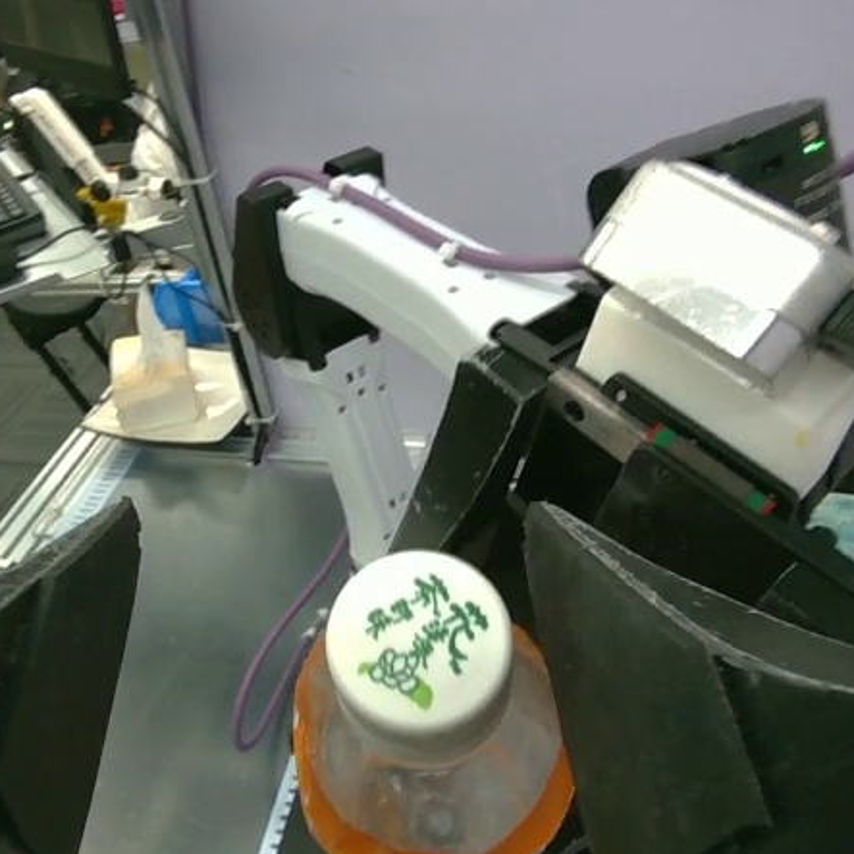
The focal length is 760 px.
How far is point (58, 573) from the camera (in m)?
0.108
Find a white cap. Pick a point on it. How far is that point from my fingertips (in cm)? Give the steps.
Where the fingertips would meet: pixel (333, 523), depth ≈ 14.9 cm
White cap: pixel (417, 629), depth ≈ 12.5 cm
Forward = object depth - fingertip depth = 12.5 - 14.9 = -2.4 cm
Right of the fingertips ≈ 1.4 cm
Down from the fingertips ≈ 1.4 cm
Distance = √(forward² + right² + down²) = √((-2.4)² + 1.4² + 1.4²) = 3.1 cm
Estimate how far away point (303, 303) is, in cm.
47.4
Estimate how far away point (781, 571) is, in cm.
15.9
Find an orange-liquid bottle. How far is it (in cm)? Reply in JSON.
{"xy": [430, 754], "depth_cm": 12.0}
